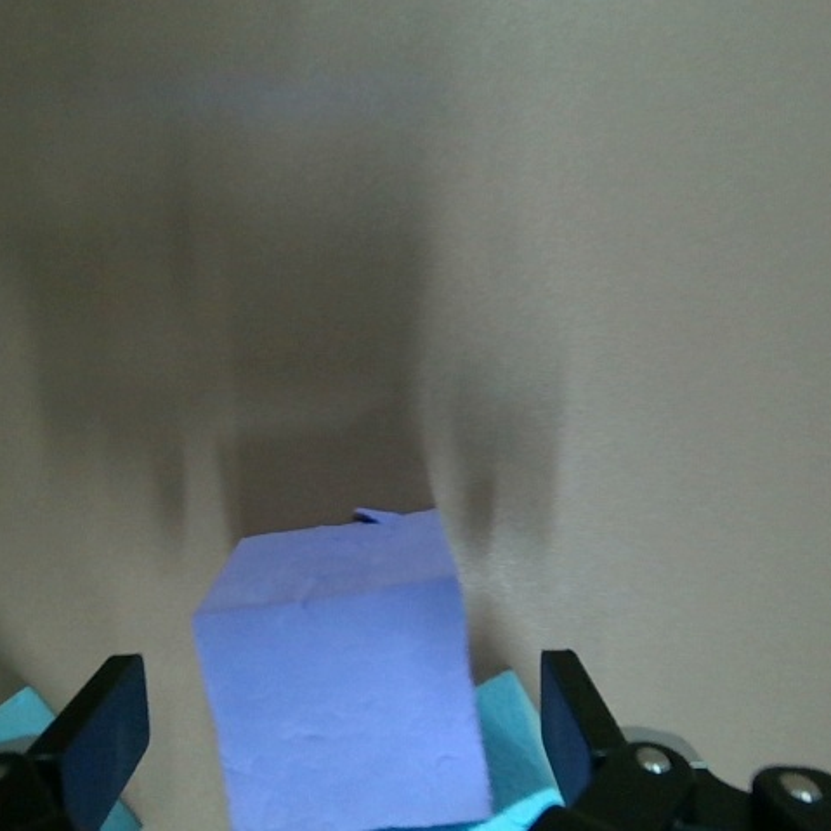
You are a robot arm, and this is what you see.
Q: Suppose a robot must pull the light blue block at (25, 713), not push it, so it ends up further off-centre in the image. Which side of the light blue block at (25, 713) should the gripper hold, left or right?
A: left
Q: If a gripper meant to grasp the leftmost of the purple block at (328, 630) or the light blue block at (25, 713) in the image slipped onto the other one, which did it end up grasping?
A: the purple block
